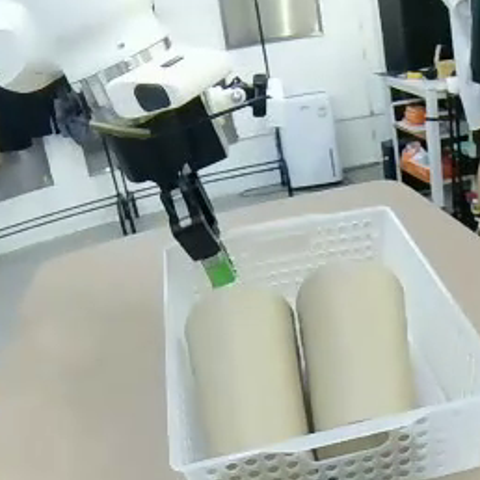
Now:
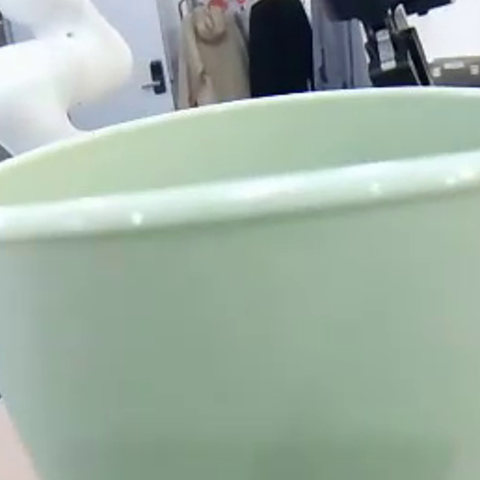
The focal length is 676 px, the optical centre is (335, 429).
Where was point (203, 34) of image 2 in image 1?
out of view
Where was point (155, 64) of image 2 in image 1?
out of view
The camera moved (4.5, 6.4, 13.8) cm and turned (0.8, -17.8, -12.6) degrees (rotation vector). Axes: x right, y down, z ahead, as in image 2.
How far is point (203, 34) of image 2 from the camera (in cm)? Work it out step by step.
In image 1: out of view, so can't triangulate
Depth ≈ 327.6 cm
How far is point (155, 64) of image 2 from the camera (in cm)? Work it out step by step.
In image 1: out of view, so can't triangulate
Depth ≈ 334.9 cm
